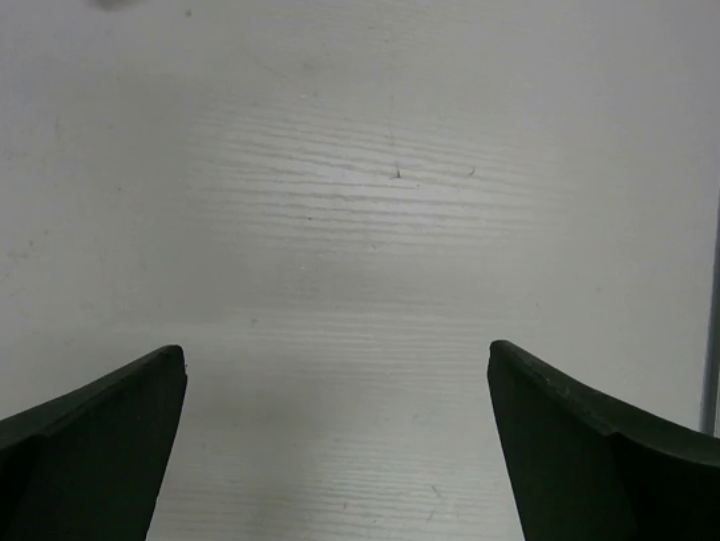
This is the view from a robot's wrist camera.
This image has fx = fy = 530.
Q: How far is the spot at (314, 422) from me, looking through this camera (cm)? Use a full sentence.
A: The estimated depth of the spot at (314, 422) from the camera is 25.2 centimeters.
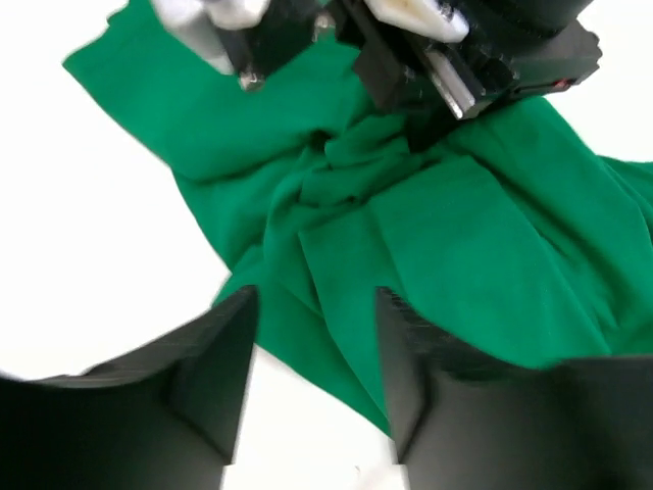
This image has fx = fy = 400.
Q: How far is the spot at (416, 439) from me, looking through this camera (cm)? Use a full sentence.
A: The estimated depth of the spot at (416, 439) from the camera is 7.4 centimeters.
